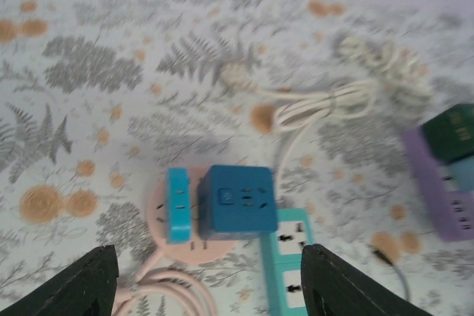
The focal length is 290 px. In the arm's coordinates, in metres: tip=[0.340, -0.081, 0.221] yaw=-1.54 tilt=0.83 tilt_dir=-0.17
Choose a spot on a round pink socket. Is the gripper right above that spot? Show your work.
Round pink socket: pixel (198, 252)
Where the gripper would land: (165, 267)
Error right in the image ≈ 0.030 m
Error up in the image ≈ 0.013 m
Image right, in the arm's axes = (cos(yaw), sin(yaw)) = (cos(-1.54), sin(-1.54)) = (0.031, -1.000)
Image up, in the arm's axes = (-sin(yaw), cos(yaw)) = (1.000, 0.031)
Move = error right × image right + error up × image up = 0.030 × (0.031, -1.000) + 0.013 × (1.000, 0.031) = (0.014, -0.030) m
Target = tip + move = (0.340, -0.081) + (0.014, -0.030) = (0.354, -0.111) m
Length of the move = √(0.014² + (-0.030)²) = 0.033 m
Lined up (within 0.02 m)? 0.033 ≥ 0.02, so no
